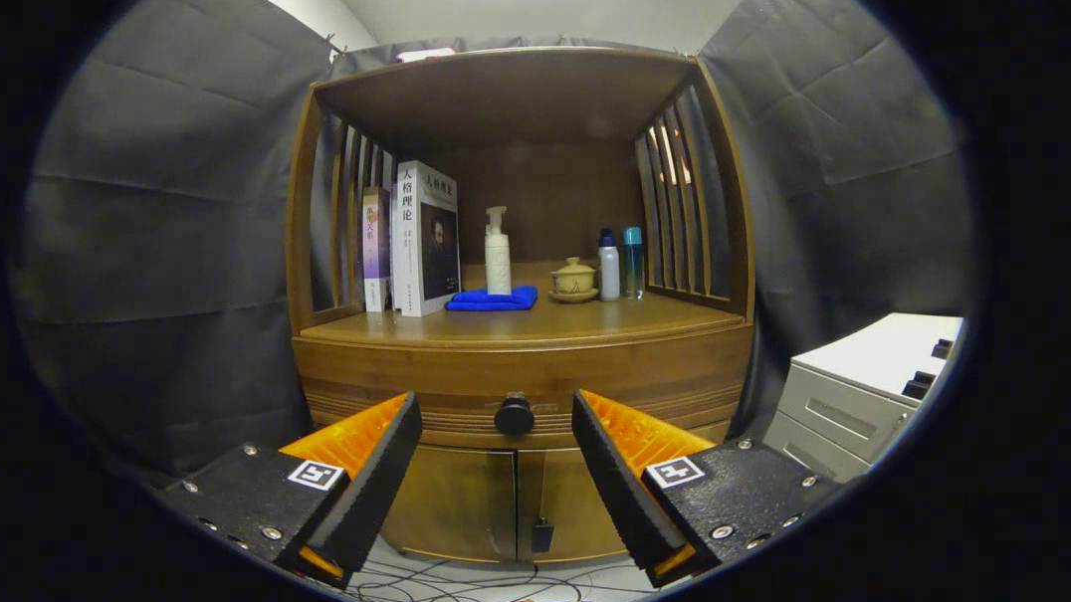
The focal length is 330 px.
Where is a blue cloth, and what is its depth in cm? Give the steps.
Pixel: (473, 299)
Endpoints: (451, 299), (536, 297)
Size in the image = sqrt((536 - 451)^2 + (299 - 297)^2) = 85 px
Actual size: about 13.7 cm
Distance from the camera = focal length * actual size / size in the image = 330 * 13.7 / 85 = 53.2 cm
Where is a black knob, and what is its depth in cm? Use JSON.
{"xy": [513, 418], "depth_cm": 25.7}
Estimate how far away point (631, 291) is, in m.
0.538
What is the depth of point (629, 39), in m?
1.474
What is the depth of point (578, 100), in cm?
44.8
